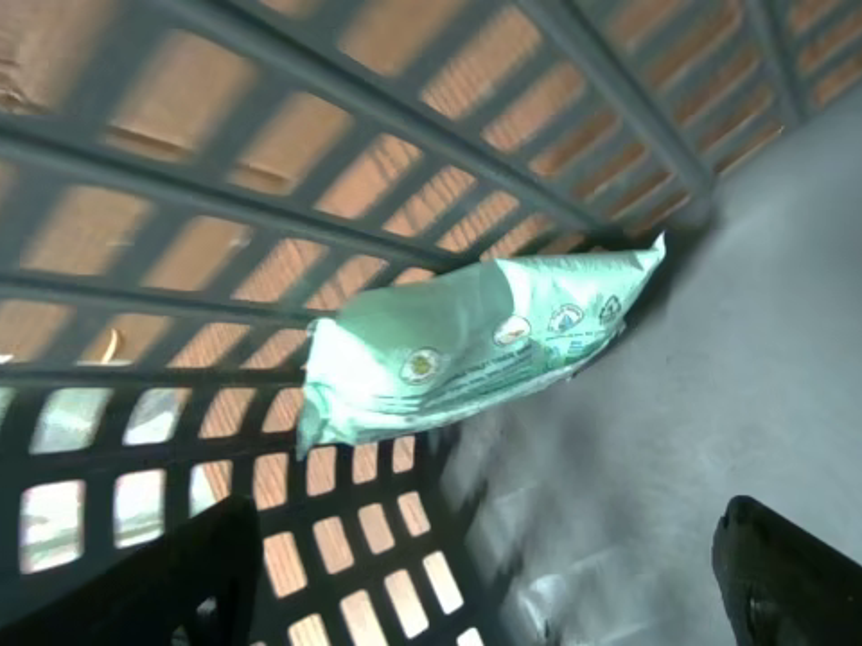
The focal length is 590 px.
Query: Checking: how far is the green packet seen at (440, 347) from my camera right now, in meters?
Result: 0.170 meters
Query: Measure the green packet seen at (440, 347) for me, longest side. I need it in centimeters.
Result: 11.4 centimeters
